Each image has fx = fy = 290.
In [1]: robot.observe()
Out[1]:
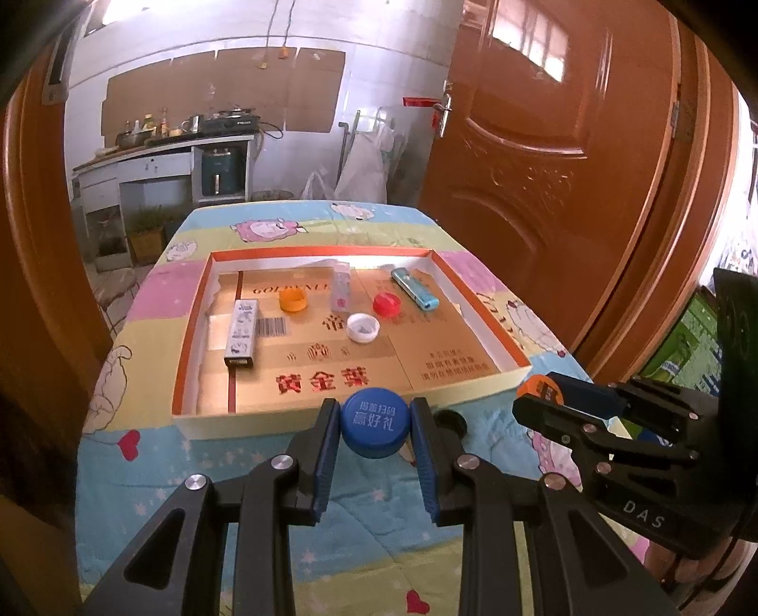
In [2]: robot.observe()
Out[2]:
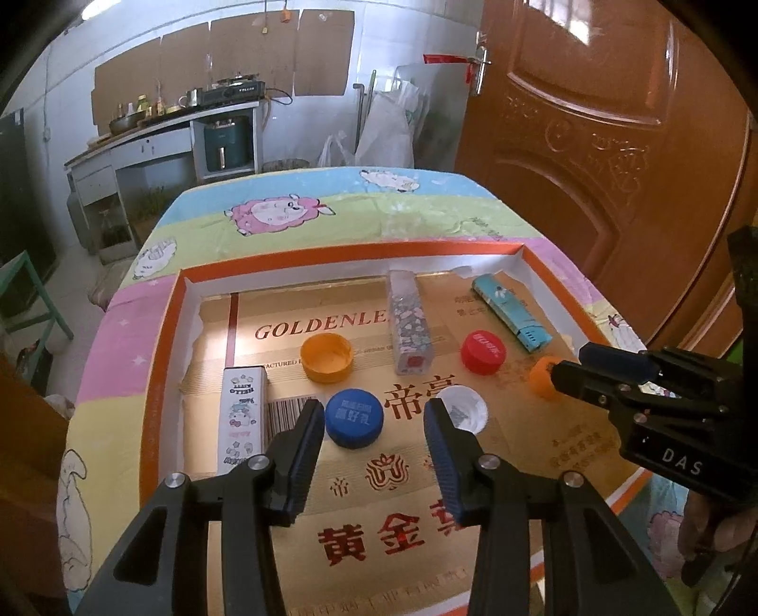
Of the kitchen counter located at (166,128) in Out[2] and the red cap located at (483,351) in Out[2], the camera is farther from the kitchen counter.
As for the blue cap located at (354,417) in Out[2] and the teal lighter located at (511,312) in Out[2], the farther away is the teal lighter.
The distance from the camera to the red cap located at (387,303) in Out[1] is 30.4 cm.
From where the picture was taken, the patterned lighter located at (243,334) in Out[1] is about 23.5 cm away.
